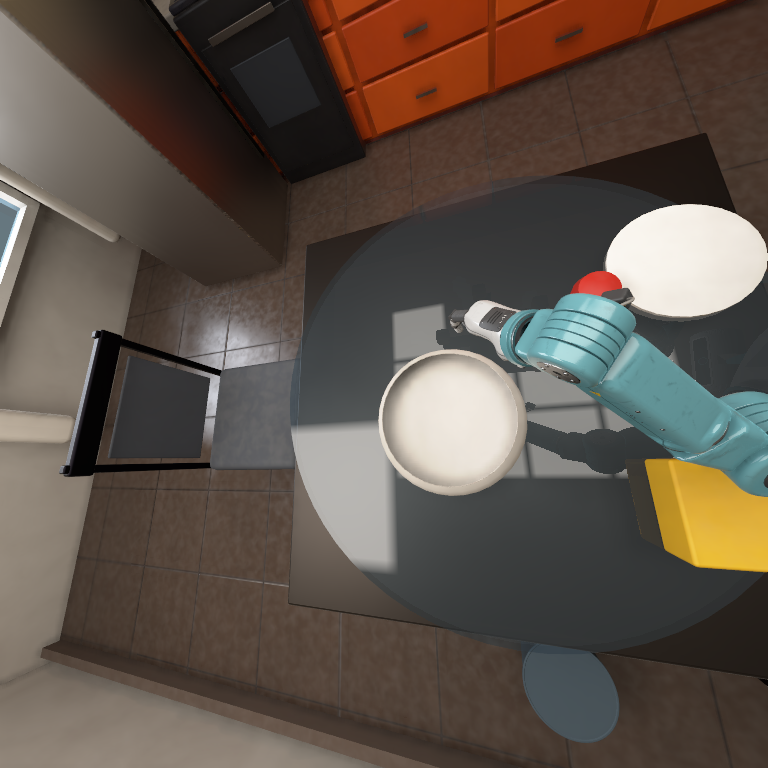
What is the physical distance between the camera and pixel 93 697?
1.582 meters

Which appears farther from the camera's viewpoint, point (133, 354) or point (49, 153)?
point (133, 354)

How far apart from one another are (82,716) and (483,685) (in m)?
1.957

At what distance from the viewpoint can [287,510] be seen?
5.268ft

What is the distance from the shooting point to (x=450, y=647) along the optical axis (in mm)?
1224

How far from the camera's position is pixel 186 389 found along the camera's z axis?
3.886ft

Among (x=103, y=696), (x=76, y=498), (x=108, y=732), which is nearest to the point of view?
(x=108, y=732)

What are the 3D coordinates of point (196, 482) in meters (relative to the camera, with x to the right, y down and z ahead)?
(-1.171, 0.615, 1.853)

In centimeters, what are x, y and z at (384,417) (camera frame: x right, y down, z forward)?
(0.1, 8.5, 74.9)

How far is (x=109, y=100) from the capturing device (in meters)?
1.105

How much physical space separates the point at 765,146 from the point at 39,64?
2.779 metres

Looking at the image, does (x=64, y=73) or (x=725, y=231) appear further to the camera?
(x=64, y=73)

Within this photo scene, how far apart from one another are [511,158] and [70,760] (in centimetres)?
350.6

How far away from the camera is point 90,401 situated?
0.871 metres

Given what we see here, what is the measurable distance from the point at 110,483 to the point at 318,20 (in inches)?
119.10

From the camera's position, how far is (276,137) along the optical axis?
6.105ft

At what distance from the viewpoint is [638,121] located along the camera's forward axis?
1.463 metres

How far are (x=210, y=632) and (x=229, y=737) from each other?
433 mm

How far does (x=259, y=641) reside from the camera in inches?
58.75

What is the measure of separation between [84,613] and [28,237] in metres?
2.448

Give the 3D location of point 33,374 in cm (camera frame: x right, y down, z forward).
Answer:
(-228.6, -6.2, 193.4)

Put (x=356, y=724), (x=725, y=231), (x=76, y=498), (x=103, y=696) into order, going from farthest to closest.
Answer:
(x=76, y=498) > (x=103, y=696) > (x=356, y=724) > (x=725, y=231)

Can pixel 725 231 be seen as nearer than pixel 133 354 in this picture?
Yes
